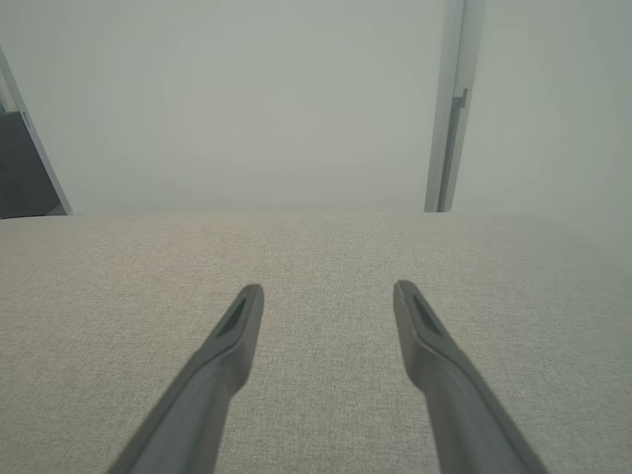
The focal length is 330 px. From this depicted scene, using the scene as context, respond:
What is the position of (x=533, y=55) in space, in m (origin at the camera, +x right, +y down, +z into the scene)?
(0.410, -0.343, 0.619)

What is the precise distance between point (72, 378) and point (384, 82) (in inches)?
26.96

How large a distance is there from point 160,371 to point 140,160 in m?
0.74

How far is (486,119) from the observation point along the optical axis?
2.239 feet

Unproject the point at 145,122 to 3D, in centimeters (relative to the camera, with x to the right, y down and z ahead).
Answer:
(-39.5, -26.5, 78.1)

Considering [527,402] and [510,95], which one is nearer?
[527,402]

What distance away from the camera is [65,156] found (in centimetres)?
85.3

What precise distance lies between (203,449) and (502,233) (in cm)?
43.6

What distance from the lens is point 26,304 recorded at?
0.31 meters

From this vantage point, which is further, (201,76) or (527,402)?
(201,76)

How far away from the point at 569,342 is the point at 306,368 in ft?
0.67

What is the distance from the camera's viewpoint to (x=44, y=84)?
0.77 metres

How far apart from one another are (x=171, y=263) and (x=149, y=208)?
60.9 cm

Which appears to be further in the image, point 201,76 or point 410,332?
point 201,76

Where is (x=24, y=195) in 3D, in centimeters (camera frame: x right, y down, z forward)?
(-139.5, -20.0, 156.9)

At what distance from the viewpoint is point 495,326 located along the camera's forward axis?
10.03 inches

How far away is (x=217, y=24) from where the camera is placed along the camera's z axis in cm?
67.0

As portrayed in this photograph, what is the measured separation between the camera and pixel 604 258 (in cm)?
35.2

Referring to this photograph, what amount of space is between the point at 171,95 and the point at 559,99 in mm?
808

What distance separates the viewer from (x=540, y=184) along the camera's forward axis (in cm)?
72.5

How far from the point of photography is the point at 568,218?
2.452 ft

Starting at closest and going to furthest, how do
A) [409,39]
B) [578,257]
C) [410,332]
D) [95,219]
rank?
[410,332], [578,257], [95,219], [409,39]

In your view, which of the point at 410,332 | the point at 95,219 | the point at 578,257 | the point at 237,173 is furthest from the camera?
the point at 237,173
